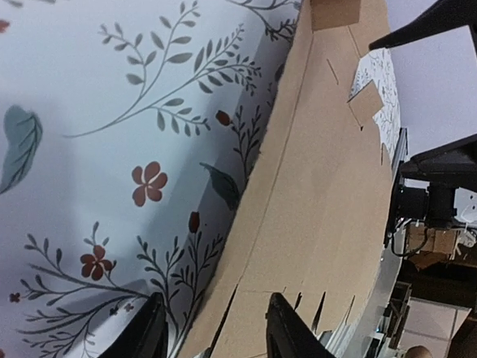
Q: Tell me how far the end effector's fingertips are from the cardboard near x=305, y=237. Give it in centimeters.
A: 12.0cm
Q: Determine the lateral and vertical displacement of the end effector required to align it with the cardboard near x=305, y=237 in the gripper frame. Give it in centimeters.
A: right by 6.6cm, down by 4.4cm
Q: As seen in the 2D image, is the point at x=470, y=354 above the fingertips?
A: no
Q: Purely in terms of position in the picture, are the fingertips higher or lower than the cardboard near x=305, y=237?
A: lower
